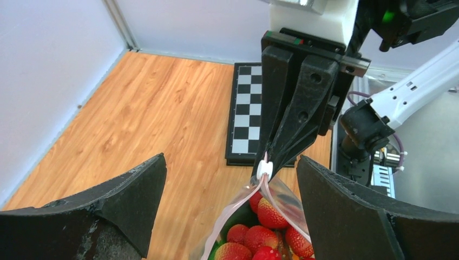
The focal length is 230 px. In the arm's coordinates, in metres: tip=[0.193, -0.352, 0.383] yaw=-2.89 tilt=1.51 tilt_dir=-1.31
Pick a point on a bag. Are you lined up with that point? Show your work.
Bag: at (249, 233)
Spot straight below the gripper: (247, 226)
Gap right in the image: about 0.003 m
Gap up in the image: about -0.011 m
Image right, in the arm's axes = (cos(yaw), sin(yaw)) = (cos(-2.89), sin(-2.89)) = (-0.969, -0.249)
Image up, in the arm's axes = (-sin(yaw), cos(yaw)) = (0.249, -0.969)
Move = gap right * image right + gap up * image up = 0.003 * (-0.969, -0.249) + (-0.011) * (0.249, -0.969) = (-0.006, 0.010) m
Goal = tip + move = (0.193, -0.352) + (-0.006, 0.010) = (0.187, -0.342) m
Length of the move = sqrt((-0.006)^2 + 0.010^2) = 0.012 m
Lined up (within 0.02 m)? 0.012 < 0.02, so yes
